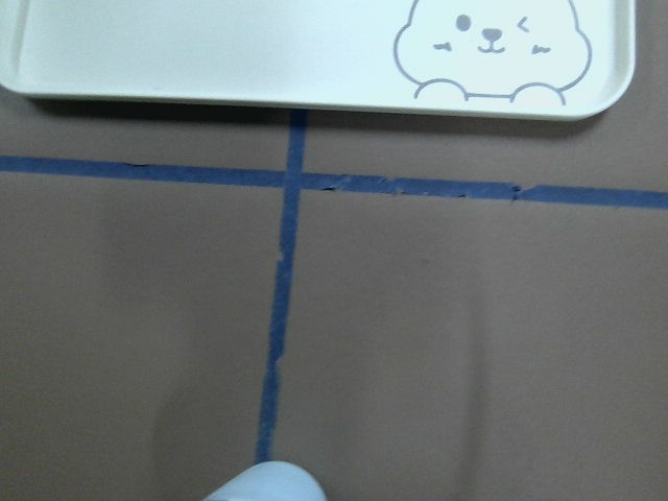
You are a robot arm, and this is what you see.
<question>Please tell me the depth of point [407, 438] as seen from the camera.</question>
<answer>26.0 centimetres</answer>
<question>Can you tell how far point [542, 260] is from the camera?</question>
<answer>26.7 centimetres</answer>
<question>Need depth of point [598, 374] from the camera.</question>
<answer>25.8 centimetres</answer>
